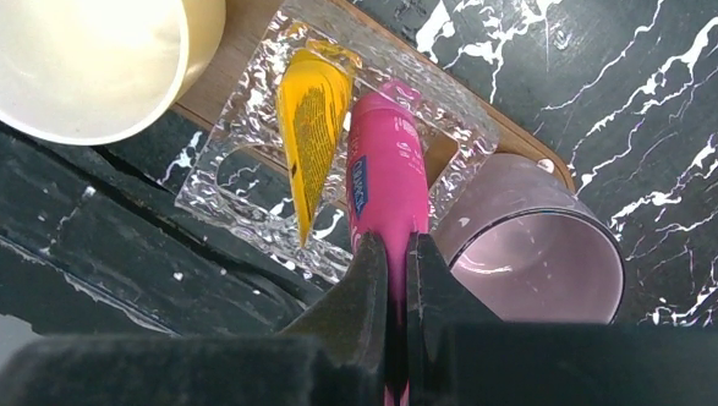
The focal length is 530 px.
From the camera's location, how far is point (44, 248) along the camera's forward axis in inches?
14.29

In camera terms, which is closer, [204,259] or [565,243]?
[565,243]

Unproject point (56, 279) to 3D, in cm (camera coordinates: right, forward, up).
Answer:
(-19.7, 36.9, -5.0)

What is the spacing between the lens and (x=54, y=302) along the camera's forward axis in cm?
37.7

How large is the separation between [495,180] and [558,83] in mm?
99

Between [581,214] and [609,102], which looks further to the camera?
[609,102]

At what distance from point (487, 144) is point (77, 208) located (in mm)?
269

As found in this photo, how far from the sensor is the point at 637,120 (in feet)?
1.045

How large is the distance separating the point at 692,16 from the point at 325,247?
9.98 inches

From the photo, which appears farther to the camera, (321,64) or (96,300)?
(96,300)

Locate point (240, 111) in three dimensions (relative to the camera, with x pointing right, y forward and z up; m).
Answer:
(-0.045, 0.207, 0.035)

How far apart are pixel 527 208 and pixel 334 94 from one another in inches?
3.84

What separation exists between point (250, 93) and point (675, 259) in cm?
32.4

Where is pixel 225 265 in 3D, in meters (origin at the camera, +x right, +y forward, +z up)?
(-0.089, 0.372, -0.042)

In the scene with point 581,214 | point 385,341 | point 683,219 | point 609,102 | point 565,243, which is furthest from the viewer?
point 683,219

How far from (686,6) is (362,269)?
289 mm

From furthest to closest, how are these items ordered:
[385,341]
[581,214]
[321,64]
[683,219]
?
[683,219], [581,214], [321,64], [385,341]

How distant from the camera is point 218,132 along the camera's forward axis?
8.31 inches

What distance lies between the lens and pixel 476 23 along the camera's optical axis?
0.294 metres

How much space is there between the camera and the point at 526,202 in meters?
0.224

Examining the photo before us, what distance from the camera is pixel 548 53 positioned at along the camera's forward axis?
30.1 centimetres

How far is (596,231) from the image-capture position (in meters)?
0.230

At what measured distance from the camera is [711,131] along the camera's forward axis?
12.65 inches
